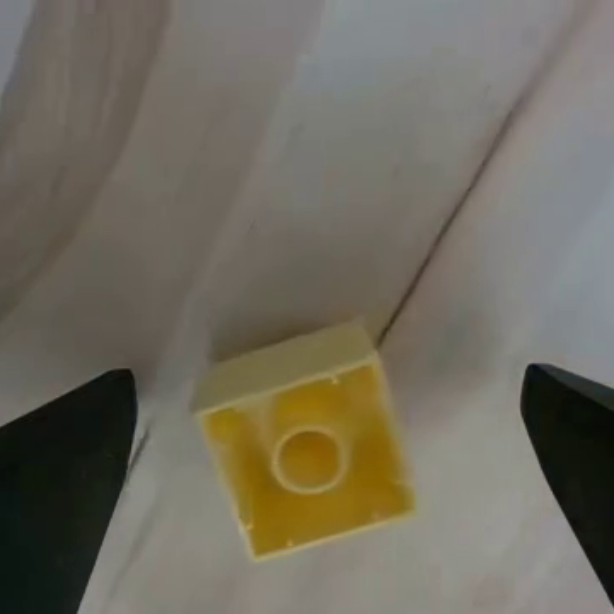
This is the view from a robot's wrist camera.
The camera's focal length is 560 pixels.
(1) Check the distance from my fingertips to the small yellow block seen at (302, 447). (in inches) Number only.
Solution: 0.7
